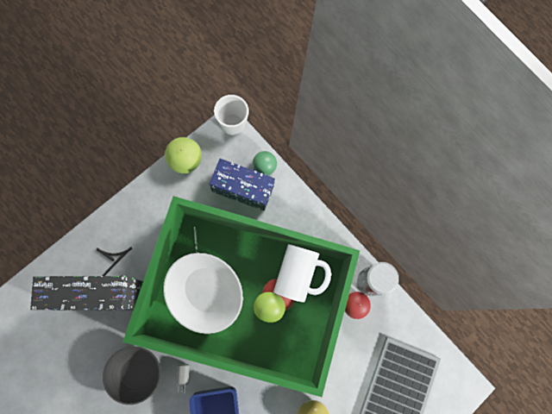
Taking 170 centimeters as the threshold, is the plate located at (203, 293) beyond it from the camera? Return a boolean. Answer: False
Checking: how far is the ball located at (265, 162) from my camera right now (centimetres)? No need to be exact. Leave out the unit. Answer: 119
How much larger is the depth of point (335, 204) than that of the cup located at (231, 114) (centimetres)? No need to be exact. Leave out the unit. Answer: 92
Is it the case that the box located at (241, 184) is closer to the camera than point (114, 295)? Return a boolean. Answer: False
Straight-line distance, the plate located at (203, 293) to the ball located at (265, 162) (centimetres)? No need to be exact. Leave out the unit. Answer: 32
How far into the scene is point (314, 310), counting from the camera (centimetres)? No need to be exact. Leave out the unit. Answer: 118
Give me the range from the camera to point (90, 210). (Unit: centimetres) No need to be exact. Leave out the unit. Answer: 214
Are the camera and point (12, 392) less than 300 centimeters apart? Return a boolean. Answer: True
